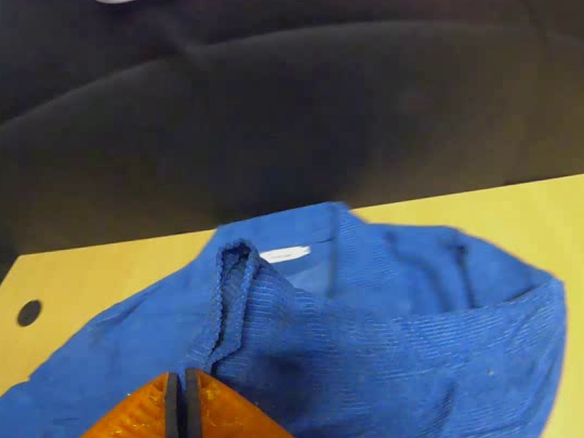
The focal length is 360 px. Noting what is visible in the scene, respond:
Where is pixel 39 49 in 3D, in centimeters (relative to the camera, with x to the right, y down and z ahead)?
(-20.5, -18.2, 21.0)

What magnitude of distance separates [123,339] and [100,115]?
0.271m

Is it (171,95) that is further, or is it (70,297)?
(70,297)

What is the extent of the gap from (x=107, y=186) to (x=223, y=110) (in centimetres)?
18.4

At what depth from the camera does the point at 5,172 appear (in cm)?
32.0

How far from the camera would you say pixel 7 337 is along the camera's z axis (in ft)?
1.114

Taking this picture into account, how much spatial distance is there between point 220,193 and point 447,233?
0.258 metres

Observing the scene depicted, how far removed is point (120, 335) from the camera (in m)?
0.321

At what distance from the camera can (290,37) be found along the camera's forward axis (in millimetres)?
241

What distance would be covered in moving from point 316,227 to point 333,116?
14.0 cm

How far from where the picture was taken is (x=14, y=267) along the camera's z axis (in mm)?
462

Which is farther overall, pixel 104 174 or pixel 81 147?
pixel 104 174

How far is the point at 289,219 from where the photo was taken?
0.398 metres

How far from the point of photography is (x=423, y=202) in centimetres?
40.4

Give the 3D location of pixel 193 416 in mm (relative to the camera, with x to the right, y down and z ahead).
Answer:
(-27, 73, 91)

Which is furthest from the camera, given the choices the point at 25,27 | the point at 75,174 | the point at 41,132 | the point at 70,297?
the point at 70,297

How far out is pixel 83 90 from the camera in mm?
256

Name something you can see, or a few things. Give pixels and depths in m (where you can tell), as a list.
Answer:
- garment (369, 346)
- sleeve (22, 433): 0.218 m
